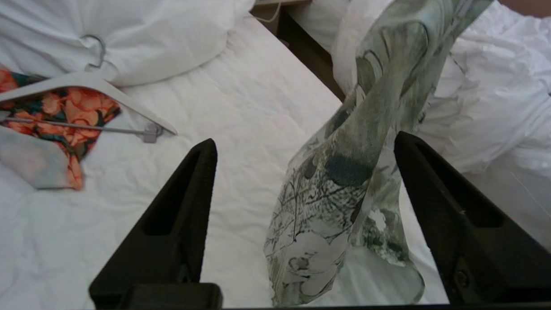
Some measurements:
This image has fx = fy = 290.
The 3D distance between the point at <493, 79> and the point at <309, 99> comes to 61 centimetres.
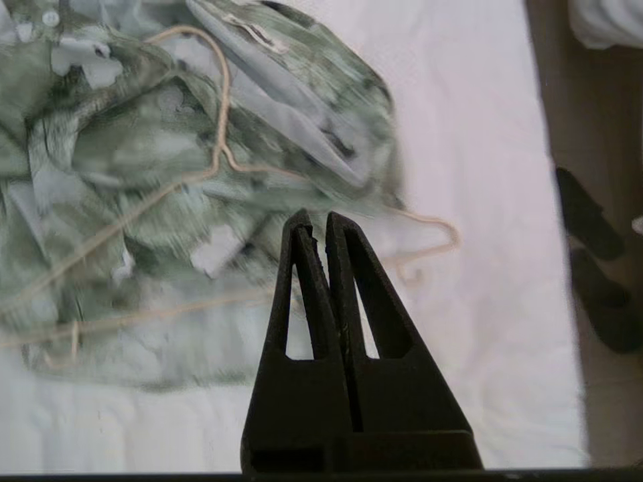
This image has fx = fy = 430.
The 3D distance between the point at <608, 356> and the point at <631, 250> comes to 26 centimetres.
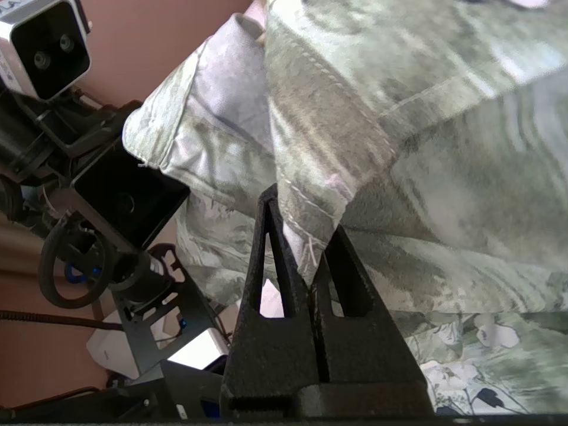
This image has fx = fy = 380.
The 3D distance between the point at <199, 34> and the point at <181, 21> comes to 8 centimetres.
